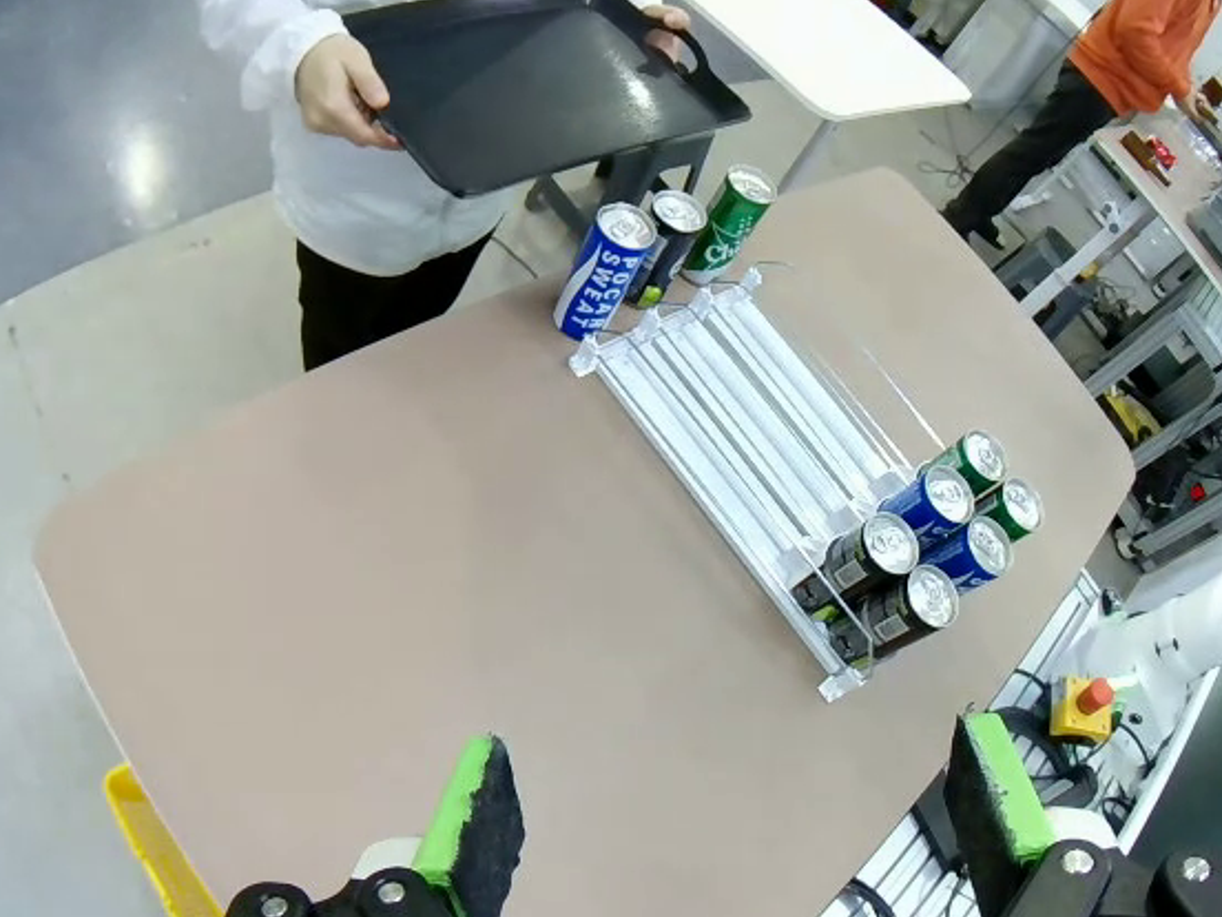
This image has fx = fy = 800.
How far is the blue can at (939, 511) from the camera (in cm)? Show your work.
Real size: about 5.1 cm
Edges: (913, 485), (957, 529)
Size in the image = sqrt((957 - 913)^2 + (529 - 485)^2) = 62 px
Distance from the camera = focal length * real size / size in the image = 800 * 5.1 / 62 = 65.8 cm
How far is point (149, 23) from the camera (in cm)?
175.8
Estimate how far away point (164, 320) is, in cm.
144.7
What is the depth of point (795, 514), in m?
0.73
